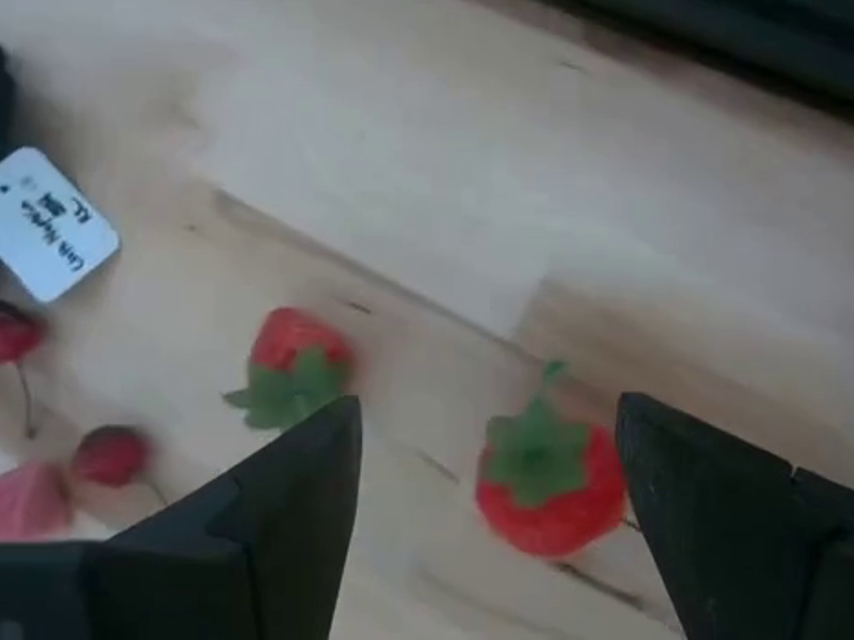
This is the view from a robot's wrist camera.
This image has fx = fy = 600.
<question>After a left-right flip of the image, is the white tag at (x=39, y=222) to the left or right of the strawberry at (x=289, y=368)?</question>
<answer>right</answer>
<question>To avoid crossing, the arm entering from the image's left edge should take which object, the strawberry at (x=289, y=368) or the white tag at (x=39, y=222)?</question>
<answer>the white tag</answer>
